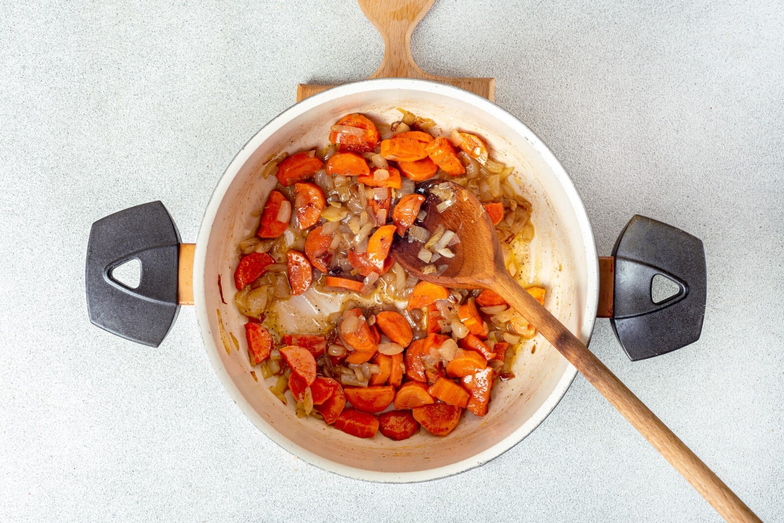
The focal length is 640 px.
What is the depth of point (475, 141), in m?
0.41
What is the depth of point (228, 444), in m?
0.47
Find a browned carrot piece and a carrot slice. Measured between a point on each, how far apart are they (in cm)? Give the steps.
Browned carrot piece: at (354, 138), depth: about 40.5 cm
Carrot slice: at (370, 397), depth: about 41.4 cm
Offset across the image: about 16.7 cm
Depth offset = 41.4 - 40.5 = 0.9 cm
Total distance = sqrt(offset across the image^2 + depth offset^2) = sqrt(16.7^2 + 0.9^2) = 16.7 cm
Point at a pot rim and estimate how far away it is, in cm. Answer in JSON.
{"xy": [274, 129], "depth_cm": 36.0}
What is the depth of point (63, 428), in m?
0.47
